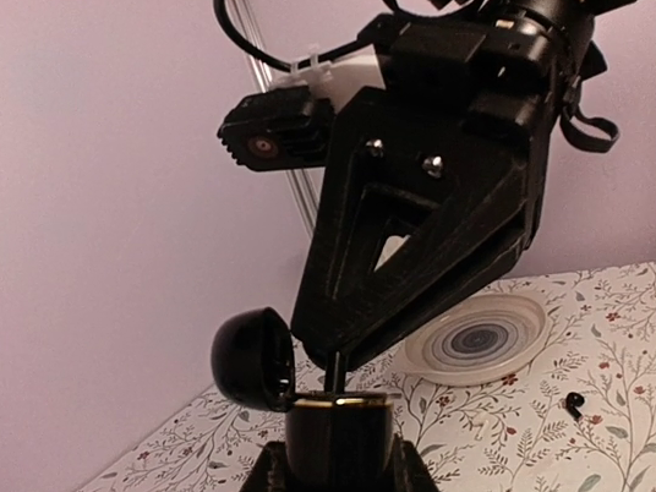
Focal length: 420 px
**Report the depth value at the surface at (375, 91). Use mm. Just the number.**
136

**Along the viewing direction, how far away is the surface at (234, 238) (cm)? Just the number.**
72.0

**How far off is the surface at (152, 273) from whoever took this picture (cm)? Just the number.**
58.7

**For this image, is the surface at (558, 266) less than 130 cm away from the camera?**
yes

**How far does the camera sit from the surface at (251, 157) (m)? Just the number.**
0.195

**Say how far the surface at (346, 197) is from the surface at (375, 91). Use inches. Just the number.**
1.6

